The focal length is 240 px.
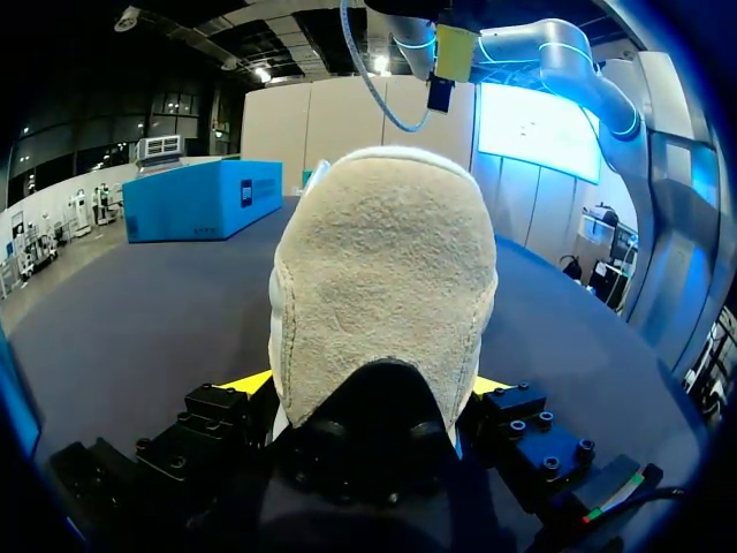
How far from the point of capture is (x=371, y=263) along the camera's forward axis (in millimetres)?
63

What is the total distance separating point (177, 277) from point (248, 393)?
0.252m

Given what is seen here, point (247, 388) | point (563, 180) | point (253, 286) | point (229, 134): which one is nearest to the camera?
point (247, 388)

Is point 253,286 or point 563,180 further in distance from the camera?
point 563,180

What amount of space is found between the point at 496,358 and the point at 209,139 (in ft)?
21.967

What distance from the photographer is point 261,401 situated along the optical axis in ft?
0.267

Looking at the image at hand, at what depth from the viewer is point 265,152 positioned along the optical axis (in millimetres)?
2213

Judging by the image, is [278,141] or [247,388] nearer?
[247,388]

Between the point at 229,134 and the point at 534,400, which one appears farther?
the point at 229,134

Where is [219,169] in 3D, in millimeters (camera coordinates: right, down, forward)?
(-241, -184, 315)

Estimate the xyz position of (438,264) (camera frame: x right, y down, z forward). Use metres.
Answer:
(0.019, -0.005, 0.063)

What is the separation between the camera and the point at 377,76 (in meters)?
1.690

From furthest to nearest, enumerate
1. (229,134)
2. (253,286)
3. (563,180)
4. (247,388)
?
(229,134) > (563,180) > (253,286) > (247,388)

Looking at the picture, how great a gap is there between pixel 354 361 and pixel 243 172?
1.561 feet

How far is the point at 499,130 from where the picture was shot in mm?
1430

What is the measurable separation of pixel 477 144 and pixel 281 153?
1.942m

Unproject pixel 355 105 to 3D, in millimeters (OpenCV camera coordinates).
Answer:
(-108, -1685, 1877)

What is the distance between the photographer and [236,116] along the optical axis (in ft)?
14.690

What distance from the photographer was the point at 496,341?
0.592ft

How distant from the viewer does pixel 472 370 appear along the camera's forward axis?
70 millimetres

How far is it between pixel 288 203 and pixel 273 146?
1.995 metres

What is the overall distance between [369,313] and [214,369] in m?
0.130

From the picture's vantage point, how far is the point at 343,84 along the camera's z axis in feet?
5.899
